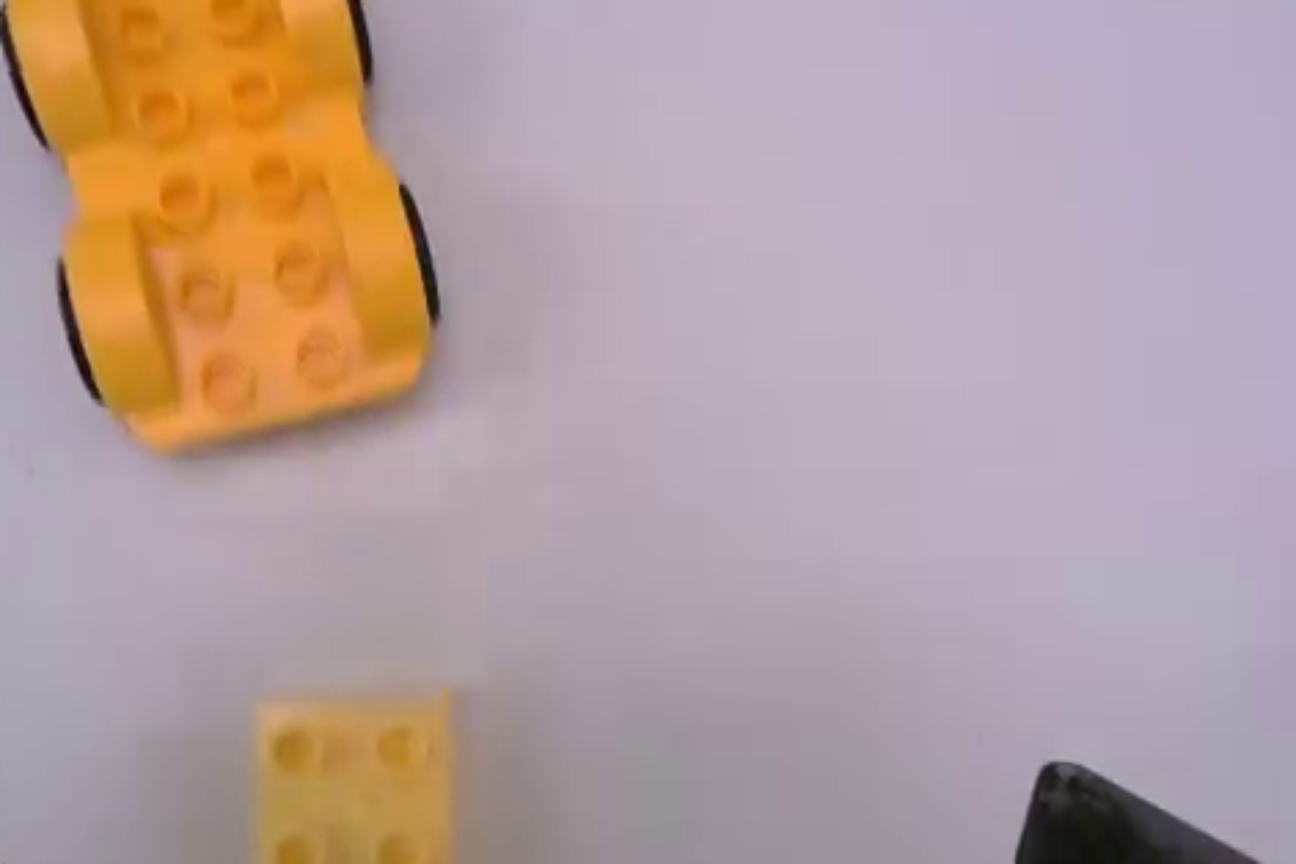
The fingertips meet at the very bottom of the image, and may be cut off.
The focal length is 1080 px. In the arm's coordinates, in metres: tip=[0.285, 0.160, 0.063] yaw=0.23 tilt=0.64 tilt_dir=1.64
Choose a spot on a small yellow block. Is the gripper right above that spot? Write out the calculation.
Small yellow block: at (353, 840)
Where the gripper would land: (442, 745)
Gap right in the picture: about -0.013 m
Gap up in the picture: about -0.013 m
Picture right, in the arm's axes = (cos(yaw), sin(yaw)) = (cos(0.23), sin(0.23)) = (0.974, 0.228)
Picture up, in the arm's axes = (-sin(yaw), cos(yaw)) = (-0.228, 0.974)
Move = gap right * picture right + gap up * picture up = -0.013 * (0.974, 0.228) + (-0.013) * (-0.228, 0.974) = (-0.010, -0.016) m
Goal = tip + move = (0.285, 0.160) + (-0.010, -0.016) = (0.275, 0.144) m
Distance to move = sqrt((-0.010)^2 + (-0.016)^2) = 0.019 m
Lined up (within 0.02 m)? 0.019 < 0.02, so yes
